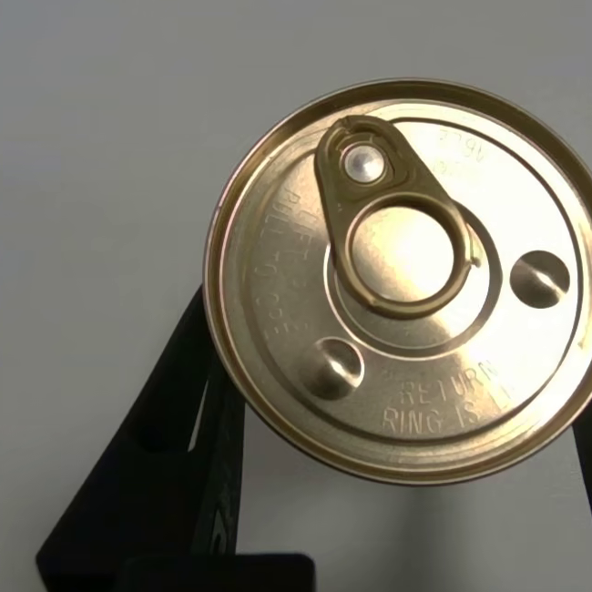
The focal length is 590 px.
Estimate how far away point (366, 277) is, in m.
0.09
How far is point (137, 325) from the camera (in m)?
0.19
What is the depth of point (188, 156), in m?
0.20
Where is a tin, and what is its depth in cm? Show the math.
Pixel: (414, 280)
Endpoints: (415, 80), (415, 484)
Span in the image = 484 - 80 = 404 px
Real span ≈ 6.7 cm
Depth = focal length * real span / span in the image = 590 * 6.7 / 404 = 9.8 cm
